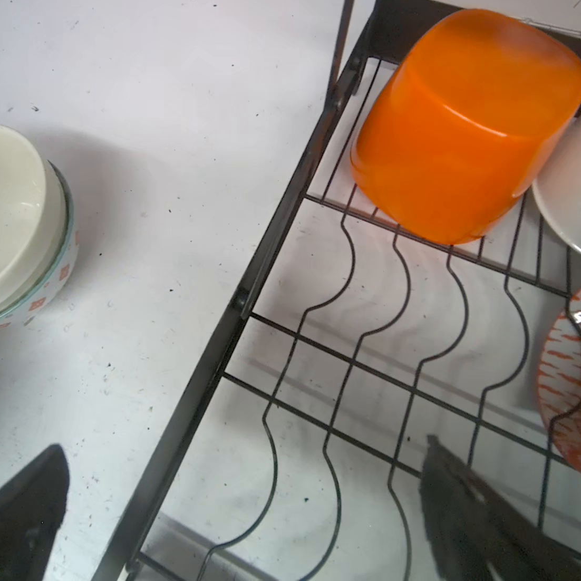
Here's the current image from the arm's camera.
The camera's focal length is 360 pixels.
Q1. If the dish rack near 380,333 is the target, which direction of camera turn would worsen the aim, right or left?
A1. left

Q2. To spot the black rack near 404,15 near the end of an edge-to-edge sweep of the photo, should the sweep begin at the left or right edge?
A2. left

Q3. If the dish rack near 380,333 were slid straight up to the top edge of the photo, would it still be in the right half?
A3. yes

